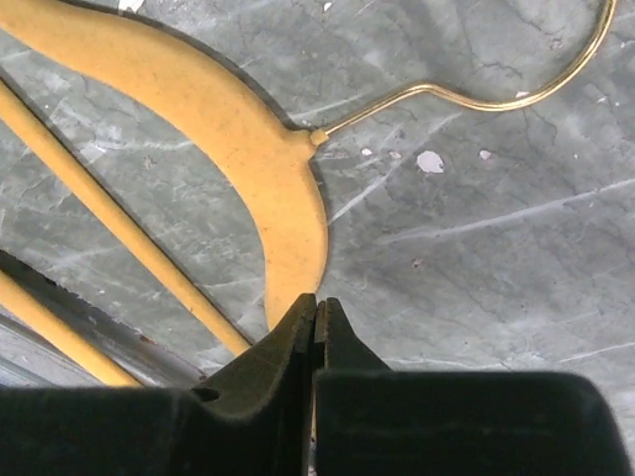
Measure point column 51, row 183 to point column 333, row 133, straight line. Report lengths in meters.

0.092 m.

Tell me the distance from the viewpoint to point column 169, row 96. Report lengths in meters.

0.130 m.

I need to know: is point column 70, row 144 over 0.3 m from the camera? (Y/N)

N.

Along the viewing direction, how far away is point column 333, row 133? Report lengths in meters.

0.136 m.

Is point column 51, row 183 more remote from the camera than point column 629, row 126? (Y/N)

Y.

